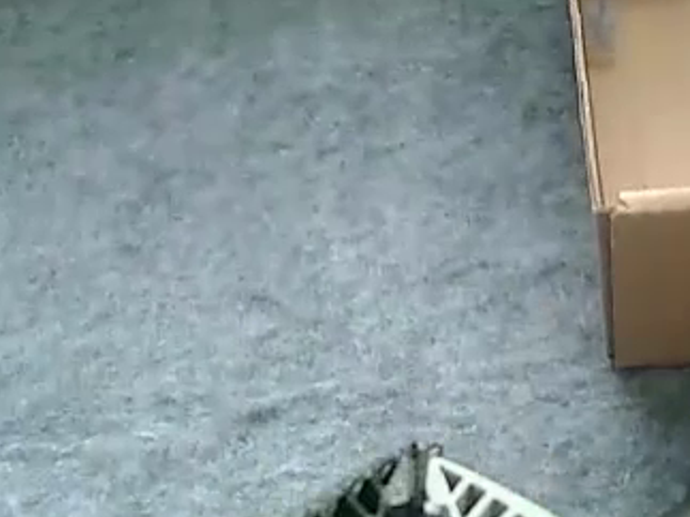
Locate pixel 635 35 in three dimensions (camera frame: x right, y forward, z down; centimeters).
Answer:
(8.2, 26.8, -6.3)

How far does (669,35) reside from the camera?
265 millimetres

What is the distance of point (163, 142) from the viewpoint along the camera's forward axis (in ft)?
0.973

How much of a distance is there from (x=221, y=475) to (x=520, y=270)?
0.279 ft

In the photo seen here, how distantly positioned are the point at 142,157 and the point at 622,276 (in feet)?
0.539

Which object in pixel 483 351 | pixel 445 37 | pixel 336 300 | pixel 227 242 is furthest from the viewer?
pixel 445 37

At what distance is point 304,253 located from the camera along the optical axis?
255 mm

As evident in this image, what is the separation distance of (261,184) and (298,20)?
0.231 ft

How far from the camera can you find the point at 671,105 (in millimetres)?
249

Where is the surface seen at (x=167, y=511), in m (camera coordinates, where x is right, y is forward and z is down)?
(-0.039, 0.217, 0.056)

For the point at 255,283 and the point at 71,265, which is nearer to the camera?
the point at 255,283

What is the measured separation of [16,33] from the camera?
13.85 inches

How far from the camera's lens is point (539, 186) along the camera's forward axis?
0.248 meters

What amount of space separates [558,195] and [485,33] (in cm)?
7.1

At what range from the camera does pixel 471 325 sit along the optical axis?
0.226 meters

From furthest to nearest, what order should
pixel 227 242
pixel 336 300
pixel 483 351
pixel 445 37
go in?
pixel 445 37
pixel 227 242
pixel 336 300
pixel 483 351

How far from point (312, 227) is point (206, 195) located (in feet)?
0.118

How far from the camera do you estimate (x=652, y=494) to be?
0.616ft

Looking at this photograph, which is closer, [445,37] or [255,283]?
[255,283]

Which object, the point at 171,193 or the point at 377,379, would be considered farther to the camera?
the point at 171,193

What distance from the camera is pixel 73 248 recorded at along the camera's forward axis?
0.910 ft

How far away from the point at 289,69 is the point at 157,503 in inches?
5.60

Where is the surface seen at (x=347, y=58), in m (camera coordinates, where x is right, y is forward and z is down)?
(0.001, 0.300, -0.060)
